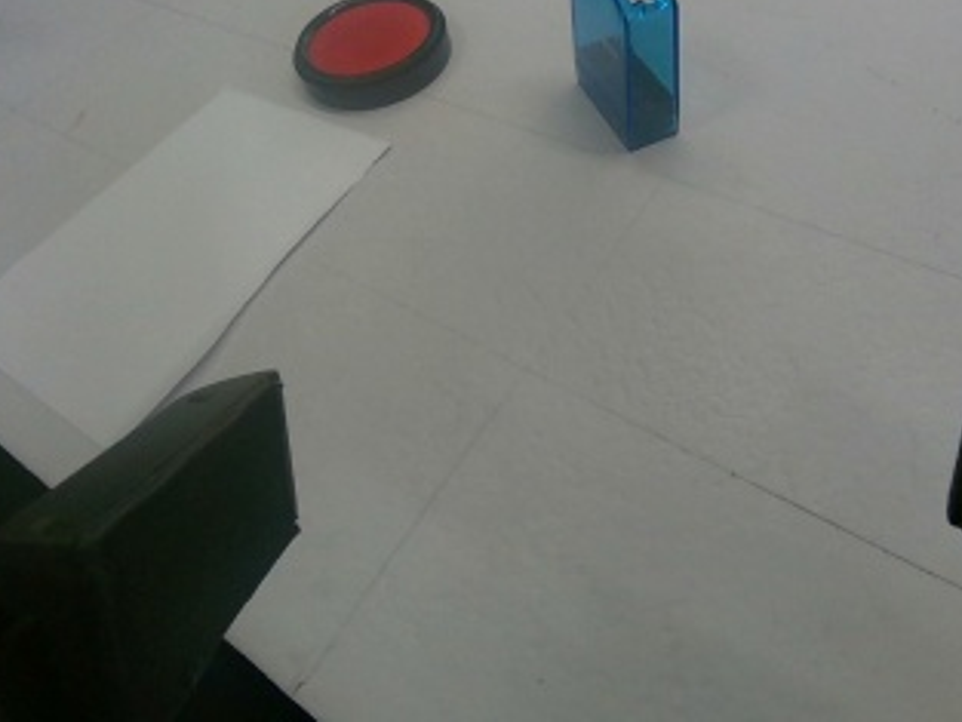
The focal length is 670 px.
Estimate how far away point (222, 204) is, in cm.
26.7
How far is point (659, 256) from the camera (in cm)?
22.4
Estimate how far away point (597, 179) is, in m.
0.247
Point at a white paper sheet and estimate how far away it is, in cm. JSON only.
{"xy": [109, 311], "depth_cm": 24.5}
